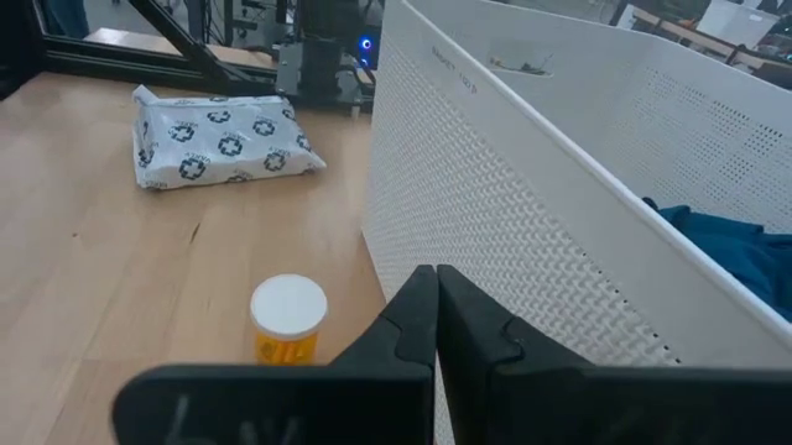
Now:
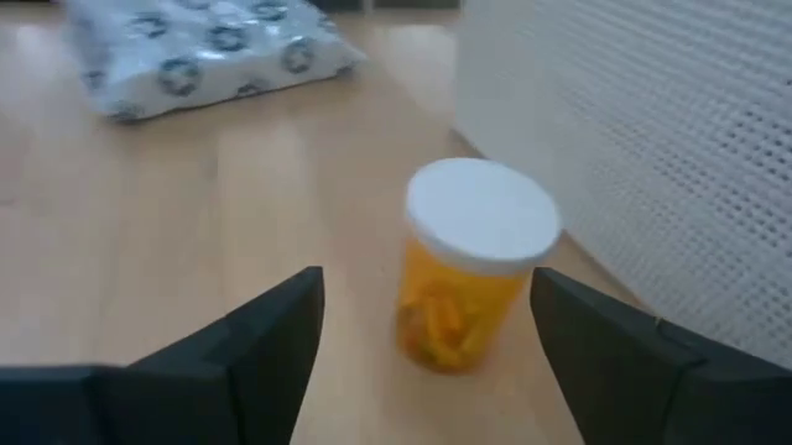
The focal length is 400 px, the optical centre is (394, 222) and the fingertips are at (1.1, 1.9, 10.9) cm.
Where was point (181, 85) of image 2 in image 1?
[192, 174]
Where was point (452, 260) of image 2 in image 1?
[269, 334]
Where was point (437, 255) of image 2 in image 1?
[263, 332]
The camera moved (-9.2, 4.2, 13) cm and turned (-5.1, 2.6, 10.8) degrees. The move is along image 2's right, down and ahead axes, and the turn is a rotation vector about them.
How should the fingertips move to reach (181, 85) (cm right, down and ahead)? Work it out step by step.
Match in image 1: (192, 174)
Lens distortion: small
With the camera's turn undone = (192, 174) rotated by (5.1, -2.6, -10.8) degrees = (157, 178)
Parallax in y = 178 - 85 = 93 px
Pixels from centre = 178 - 222 = -44 px
Depth = (focal length * move down - pixels from centre * move ahead) / parallax = (400 * 4.2 - (-44) * 13) / 93 = (1680 - (-572)) / 93 = 2252 / 93 = 24.2 cm
Right of the camera: about -13.1 cm
Down from the camera: about -8.3 cm
From the fingertips = (right, down, depth) - fingertips = (-13.1, -8.3, 24.2) - (1.1, 1.9, 10.9) = (-14.2, -10.2, 13.3) cm
If I closed now, would that point be between the fingertips? no
